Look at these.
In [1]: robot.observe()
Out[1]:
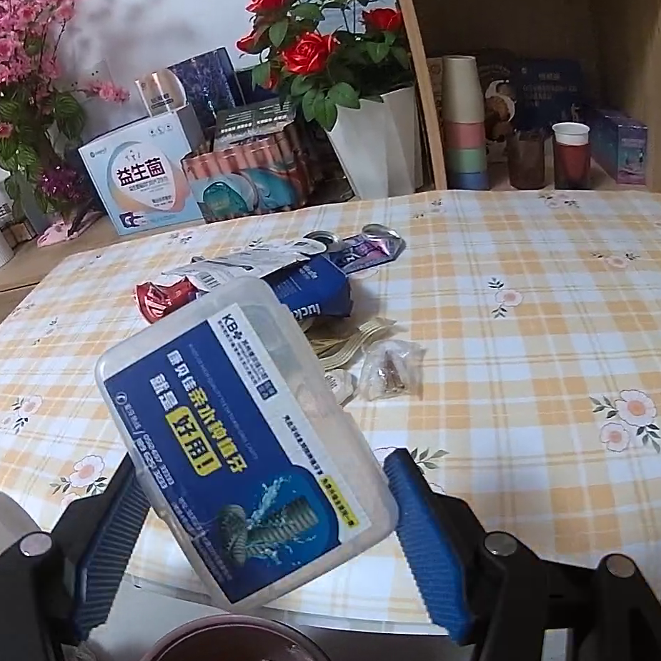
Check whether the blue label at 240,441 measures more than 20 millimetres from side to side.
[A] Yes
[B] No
A
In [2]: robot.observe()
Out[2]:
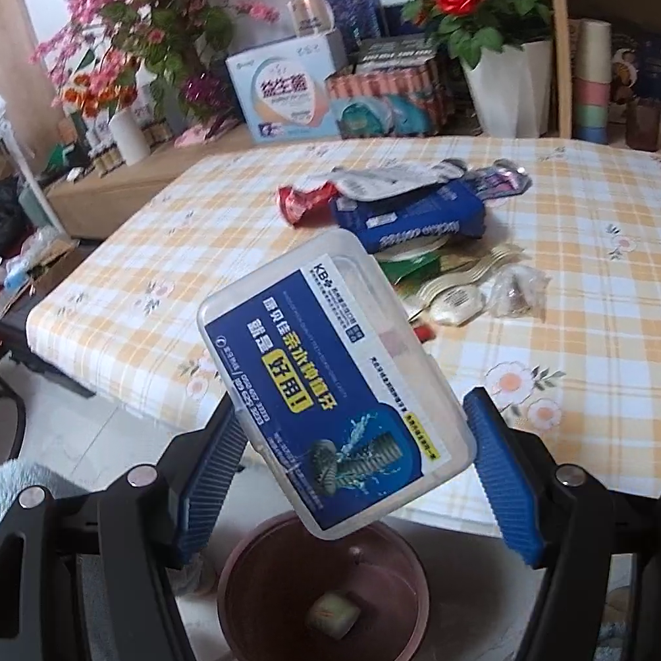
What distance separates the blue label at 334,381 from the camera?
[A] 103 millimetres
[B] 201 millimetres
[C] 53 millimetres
A
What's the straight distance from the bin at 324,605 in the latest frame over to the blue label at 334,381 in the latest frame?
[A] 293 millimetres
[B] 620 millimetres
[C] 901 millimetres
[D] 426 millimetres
B
